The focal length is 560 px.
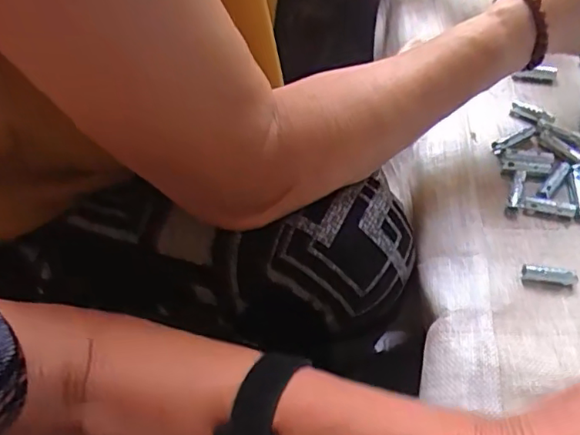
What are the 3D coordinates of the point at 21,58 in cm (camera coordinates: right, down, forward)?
(-13.3, -7.7, 32.1)

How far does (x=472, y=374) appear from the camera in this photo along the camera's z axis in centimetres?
33.6

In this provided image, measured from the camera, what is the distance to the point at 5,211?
45.6cm

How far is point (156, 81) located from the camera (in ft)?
1.080

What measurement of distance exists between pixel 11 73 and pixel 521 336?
33.6cm

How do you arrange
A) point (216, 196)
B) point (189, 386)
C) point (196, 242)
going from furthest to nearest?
point (196, 242), point (216, 196), point (189, 386)

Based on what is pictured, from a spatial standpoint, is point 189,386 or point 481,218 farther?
point 481,218

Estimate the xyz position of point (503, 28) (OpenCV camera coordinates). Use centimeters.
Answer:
(14.3, -12.3, 37.6)

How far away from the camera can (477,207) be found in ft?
1.396

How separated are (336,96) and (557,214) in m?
0.197

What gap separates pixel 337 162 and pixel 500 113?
20.4cm

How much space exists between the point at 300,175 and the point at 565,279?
201 mm

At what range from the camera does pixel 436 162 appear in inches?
17.72

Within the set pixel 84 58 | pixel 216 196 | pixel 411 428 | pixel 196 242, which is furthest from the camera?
pixel 196 242

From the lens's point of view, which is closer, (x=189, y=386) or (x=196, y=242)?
(x=189, y=386)

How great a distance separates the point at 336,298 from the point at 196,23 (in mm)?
181

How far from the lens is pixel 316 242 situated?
0.362 metres

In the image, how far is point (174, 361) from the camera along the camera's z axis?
29.0 cm

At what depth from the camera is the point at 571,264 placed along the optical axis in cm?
39.2

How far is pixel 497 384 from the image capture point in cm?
33.1

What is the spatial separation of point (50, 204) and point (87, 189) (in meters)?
0.028

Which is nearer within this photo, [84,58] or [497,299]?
[84,58]

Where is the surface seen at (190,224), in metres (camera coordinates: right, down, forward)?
(-0.066, 0.008, 0.406)
